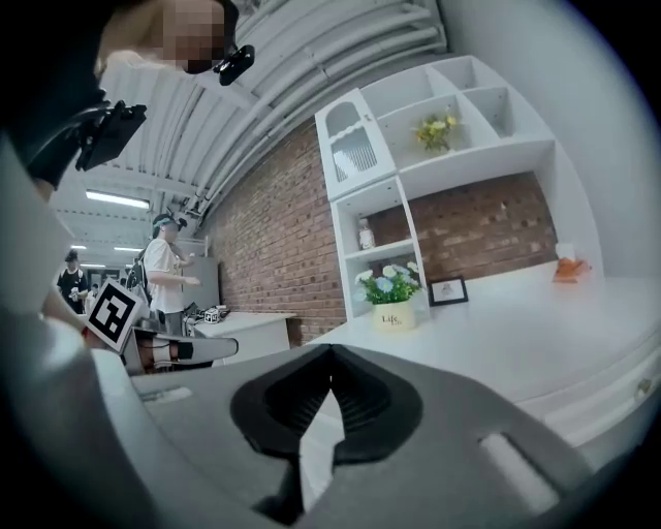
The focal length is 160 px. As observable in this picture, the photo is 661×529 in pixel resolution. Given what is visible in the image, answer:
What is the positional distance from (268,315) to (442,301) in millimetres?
1155

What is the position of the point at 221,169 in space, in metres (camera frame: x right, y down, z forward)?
(-1.598, -1.376, 1.789)

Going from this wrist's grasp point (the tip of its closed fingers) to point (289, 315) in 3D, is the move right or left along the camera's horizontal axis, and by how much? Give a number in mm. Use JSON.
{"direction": "left", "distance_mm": 295}

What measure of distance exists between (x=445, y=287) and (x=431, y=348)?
0.429m

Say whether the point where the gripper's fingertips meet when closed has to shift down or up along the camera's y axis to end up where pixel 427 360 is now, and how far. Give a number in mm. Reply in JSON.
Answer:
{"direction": "down", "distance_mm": 113}

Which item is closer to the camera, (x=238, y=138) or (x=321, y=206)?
(x=321, y=206)

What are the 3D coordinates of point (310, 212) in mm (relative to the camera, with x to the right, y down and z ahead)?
(-156, -388, 1122)

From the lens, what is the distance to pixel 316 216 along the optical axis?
3.569 feet

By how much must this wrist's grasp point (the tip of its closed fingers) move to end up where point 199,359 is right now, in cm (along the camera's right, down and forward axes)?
(-15.3, 6.2, 3.2)

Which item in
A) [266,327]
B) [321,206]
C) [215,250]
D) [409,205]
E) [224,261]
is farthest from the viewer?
[215,250]

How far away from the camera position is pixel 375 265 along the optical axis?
2.751ft

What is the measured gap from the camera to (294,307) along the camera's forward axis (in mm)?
1159

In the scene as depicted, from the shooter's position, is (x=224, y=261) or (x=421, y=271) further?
(x=224, y=261)

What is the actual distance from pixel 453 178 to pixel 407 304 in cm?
58.0

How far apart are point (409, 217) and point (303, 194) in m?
0.943

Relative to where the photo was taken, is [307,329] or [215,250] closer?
[307,329]

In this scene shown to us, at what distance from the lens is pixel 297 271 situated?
1.160m

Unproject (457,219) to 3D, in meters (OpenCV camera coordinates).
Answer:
(0.613, -0.219, 0.626)

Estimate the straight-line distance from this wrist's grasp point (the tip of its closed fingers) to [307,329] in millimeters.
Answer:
1082

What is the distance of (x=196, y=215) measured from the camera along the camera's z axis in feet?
7.717

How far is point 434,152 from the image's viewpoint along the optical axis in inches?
22.55

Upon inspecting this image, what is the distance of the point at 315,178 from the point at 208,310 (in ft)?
4.064

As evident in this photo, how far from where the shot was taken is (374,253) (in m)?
0.568

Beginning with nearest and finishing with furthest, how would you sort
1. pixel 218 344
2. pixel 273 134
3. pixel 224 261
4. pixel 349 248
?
pixel 218 344
pixel 349 248
pixel 273 134
pixel 224 261

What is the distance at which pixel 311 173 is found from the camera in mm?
1141

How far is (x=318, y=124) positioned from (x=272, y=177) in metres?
0.910

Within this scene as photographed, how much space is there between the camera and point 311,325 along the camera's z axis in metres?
1.069
